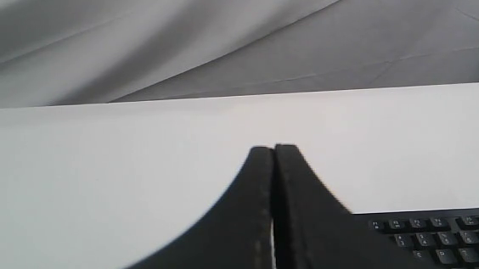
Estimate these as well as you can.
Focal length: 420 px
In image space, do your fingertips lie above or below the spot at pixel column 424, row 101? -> below
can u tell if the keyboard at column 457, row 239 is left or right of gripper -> right
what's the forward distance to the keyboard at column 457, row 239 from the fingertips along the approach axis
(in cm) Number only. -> 10.6
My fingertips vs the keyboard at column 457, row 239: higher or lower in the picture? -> higher
